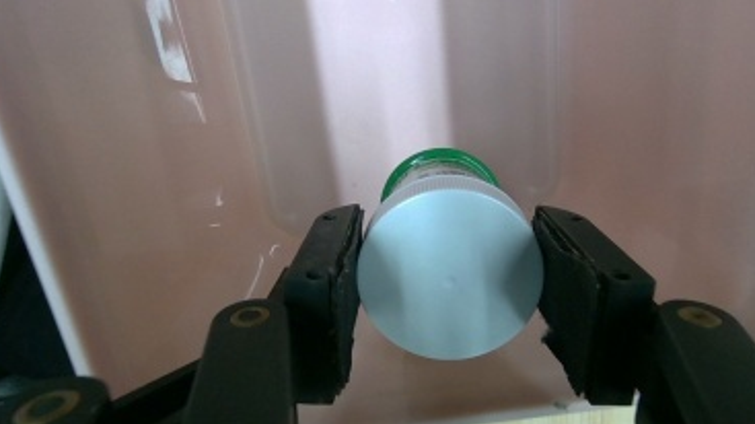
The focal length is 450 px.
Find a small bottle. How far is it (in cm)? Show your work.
Position in the image: (449, 262)
Edges: (371, 224), (540, 295)
Size in pixels = √((540 - 371)² + (295 - 224)²) = 183 px
Actual size ≈ 3.6 cm
Depth = focal length × actual size / size in pixels = 450 × 3.6 / 183 = 8.9 cm
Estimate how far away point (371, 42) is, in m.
0.195
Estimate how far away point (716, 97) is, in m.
0.113
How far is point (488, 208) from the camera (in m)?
0.085
